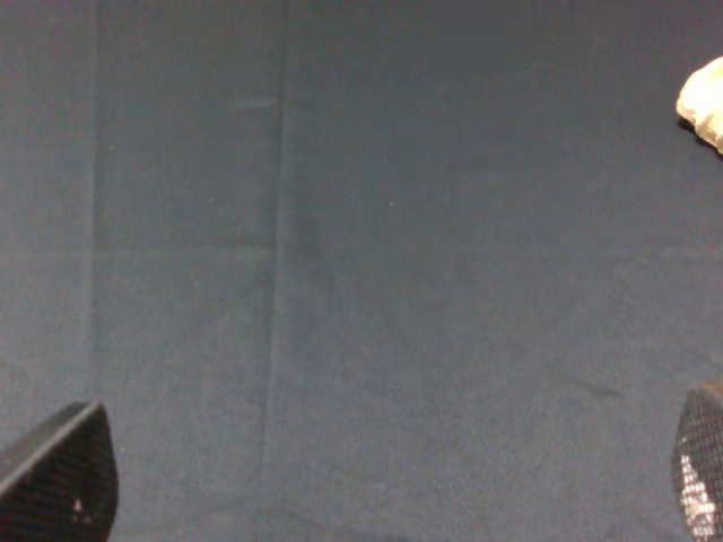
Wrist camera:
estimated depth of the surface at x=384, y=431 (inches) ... 14
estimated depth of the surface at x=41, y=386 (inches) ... 15
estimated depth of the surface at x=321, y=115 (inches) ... 19
